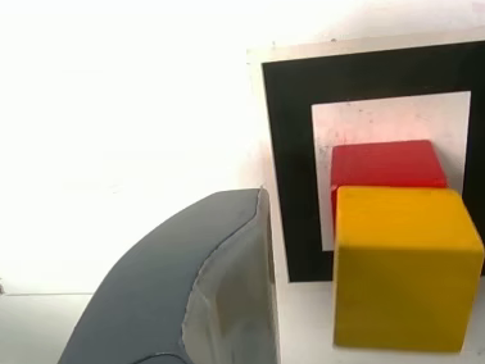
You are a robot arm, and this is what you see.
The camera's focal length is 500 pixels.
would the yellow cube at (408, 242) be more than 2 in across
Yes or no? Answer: No.
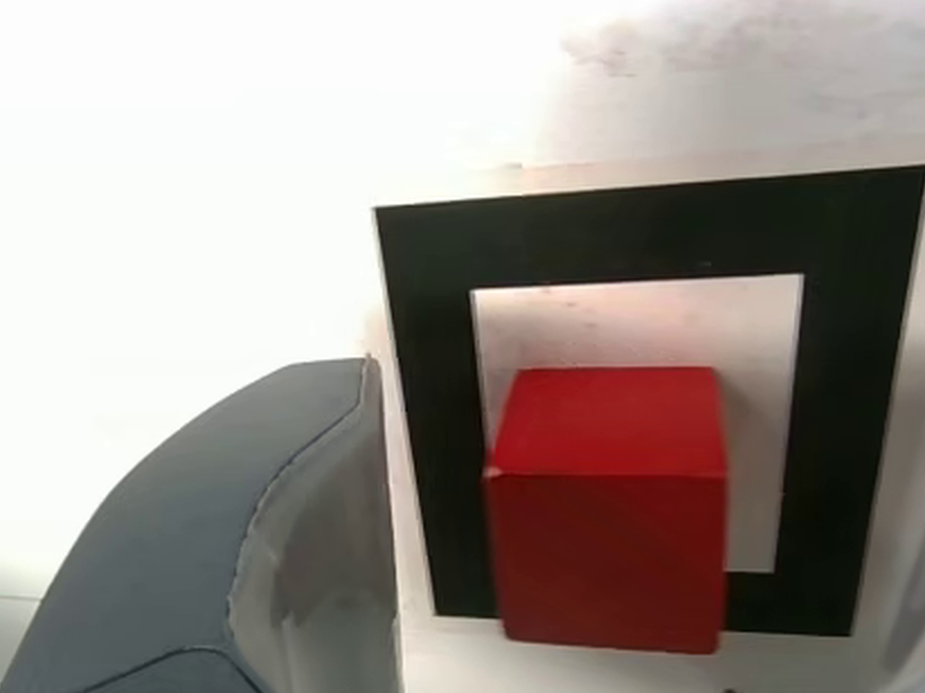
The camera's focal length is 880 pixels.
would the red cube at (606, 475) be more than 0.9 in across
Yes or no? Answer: Yes.
